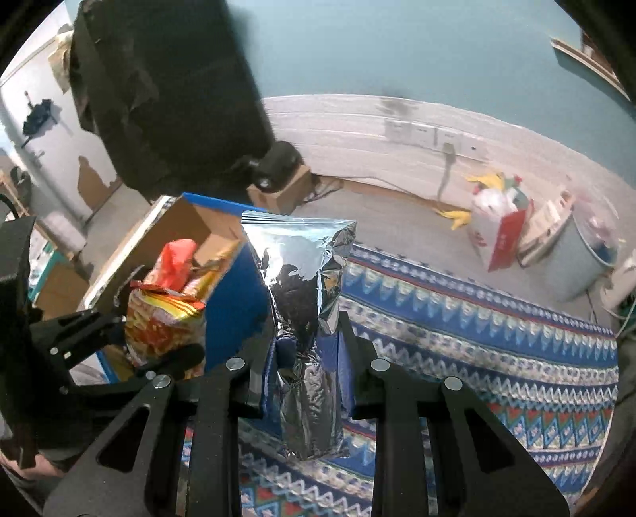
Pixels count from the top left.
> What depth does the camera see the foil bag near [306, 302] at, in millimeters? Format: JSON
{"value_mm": 96}
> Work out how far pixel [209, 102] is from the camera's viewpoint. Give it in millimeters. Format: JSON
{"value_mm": 666}
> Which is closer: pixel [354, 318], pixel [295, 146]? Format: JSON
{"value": "pixel [354, 318]"}
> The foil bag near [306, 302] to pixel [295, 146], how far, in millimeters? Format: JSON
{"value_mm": 1022}
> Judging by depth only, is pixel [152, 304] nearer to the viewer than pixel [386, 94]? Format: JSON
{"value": true}
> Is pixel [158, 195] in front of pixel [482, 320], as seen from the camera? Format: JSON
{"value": false}
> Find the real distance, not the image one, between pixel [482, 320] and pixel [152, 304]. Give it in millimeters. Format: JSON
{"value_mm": 361}
